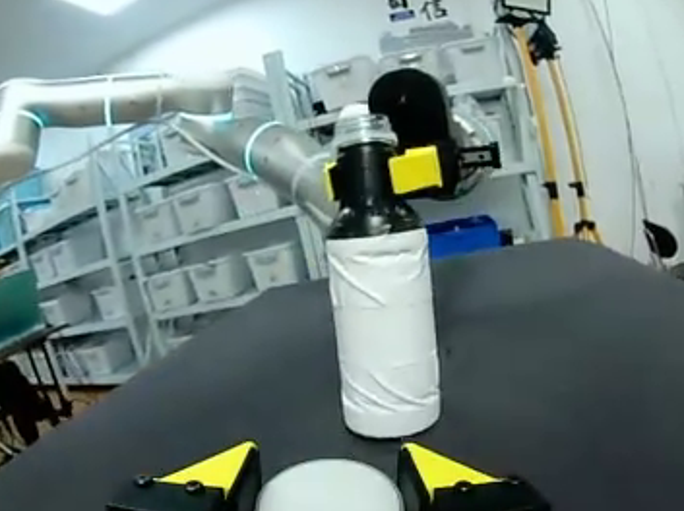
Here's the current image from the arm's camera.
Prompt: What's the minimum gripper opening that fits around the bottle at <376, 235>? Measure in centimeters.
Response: 5.8

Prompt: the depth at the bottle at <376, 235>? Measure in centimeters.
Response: 22.0

